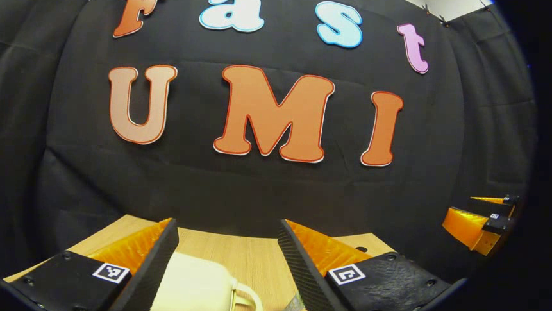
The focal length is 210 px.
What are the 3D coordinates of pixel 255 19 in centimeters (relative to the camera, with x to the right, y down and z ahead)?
(-4.4, -53.6, 57.2)

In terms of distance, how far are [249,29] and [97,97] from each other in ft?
2.209

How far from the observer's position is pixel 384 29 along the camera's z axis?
22.74 inches

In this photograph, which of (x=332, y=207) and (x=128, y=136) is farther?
(x=332, y=207)

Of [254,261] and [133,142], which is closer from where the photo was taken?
[133,142]

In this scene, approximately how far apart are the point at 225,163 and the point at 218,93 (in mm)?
268

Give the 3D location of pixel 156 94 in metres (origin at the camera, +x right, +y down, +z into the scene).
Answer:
(-0.402, -0.232, 0.580)

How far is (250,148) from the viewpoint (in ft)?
2.221

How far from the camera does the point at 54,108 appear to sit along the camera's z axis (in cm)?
49.1

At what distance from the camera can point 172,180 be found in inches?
26.49

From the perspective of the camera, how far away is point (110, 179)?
0.632 meters

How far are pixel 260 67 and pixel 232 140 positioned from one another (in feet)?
0.957

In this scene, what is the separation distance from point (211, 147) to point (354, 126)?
0.506m

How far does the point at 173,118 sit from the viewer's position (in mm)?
614

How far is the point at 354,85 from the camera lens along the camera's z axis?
65.1 centimetres

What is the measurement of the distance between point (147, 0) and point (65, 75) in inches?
21.36

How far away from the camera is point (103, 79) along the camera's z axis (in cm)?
53.6

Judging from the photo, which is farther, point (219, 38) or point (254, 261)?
point (254, 261)

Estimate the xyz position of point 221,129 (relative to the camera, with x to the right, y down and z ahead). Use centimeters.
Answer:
(-17.8, -9.5, 65.1)

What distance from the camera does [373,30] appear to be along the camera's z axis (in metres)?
0.581

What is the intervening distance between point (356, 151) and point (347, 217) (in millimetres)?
324
